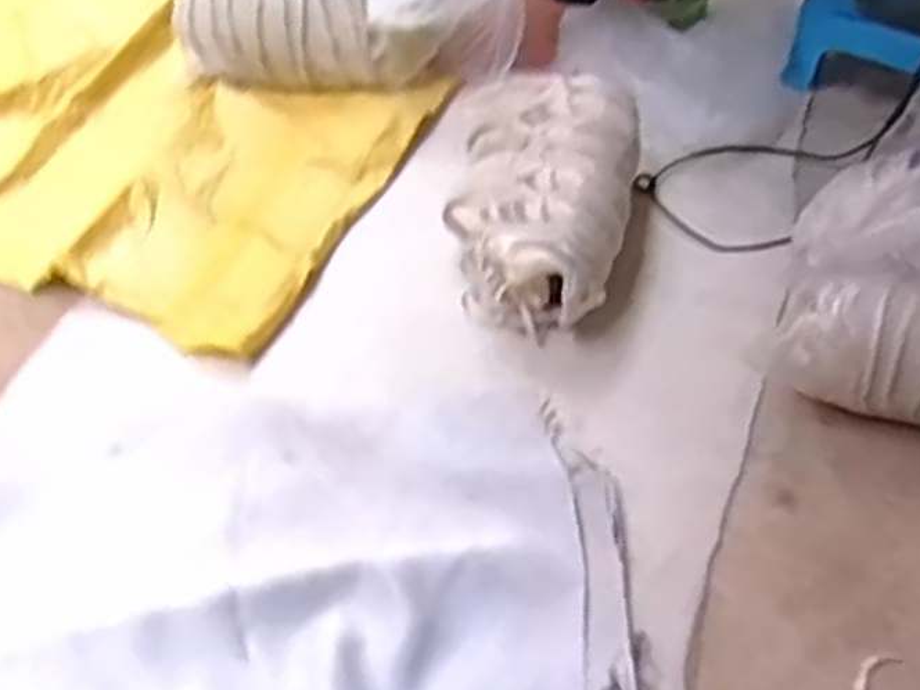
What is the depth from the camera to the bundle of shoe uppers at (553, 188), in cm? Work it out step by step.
Edges: (541, 72), (541, 335)
Actual size across the view ≈ 30.2 cm
Apparent size = 335 − 72 = 263 px
Focal length ≈ 1040 px
Depth = focal length × actual size ÷ apparent size = 1040 × 30.2 ÷ 263 = 119.4 cm
